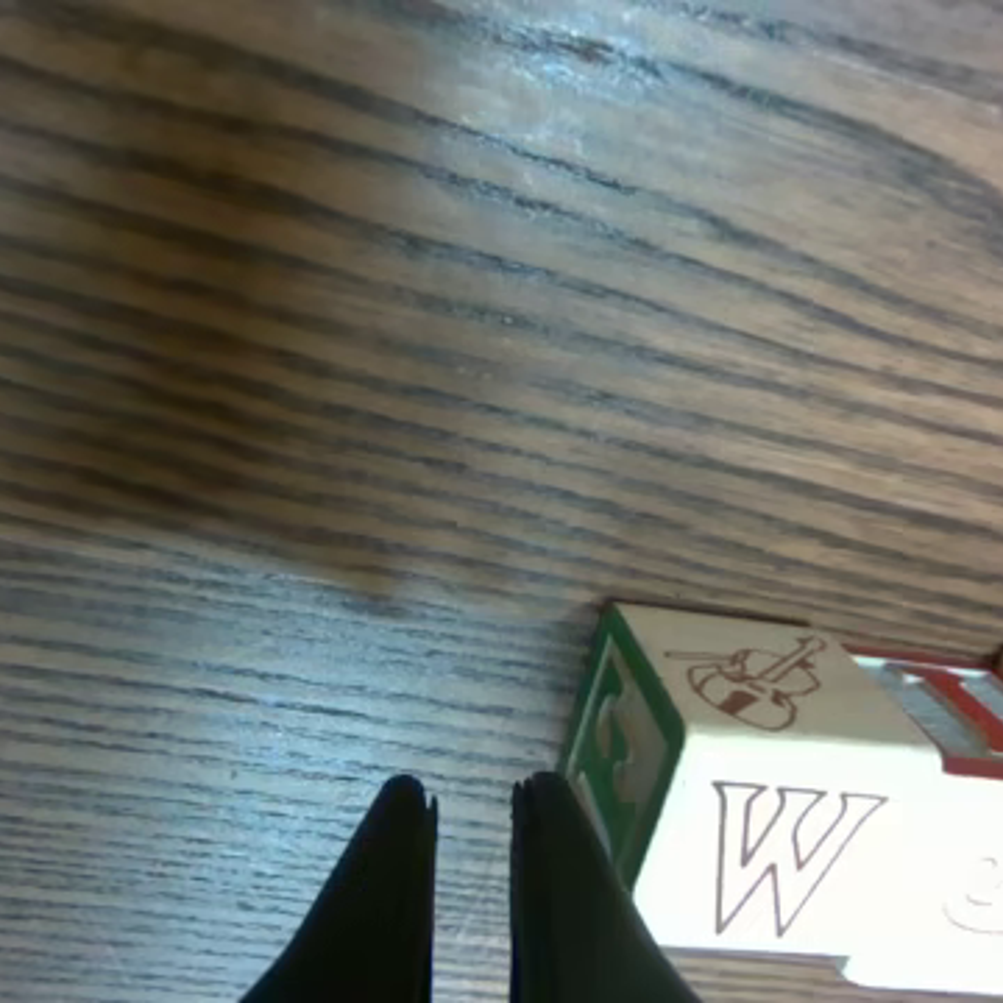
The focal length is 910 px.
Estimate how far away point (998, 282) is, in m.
0.11
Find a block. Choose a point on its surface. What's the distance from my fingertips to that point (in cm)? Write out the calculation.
Where the fingertips would meet: pixel (451, 823), depth ≈ 9.5 cm
Block: pixel (750, 767), depth ≈ 9.3 cm
Forward = object depth - fingertip depth = 9.3 - 9.5 = -0.2 cm
Right of the fingertips ≈ 3.1 cm
Down from the fingertips ≈ -0.6 cm
Distance = √(forward² + right² + down²) = √((-0.2)² + 3.1² + (-0.6)²) = 3.2 cm
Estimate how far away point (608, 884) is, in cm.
7.0
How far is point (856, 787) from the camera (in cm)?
9.6
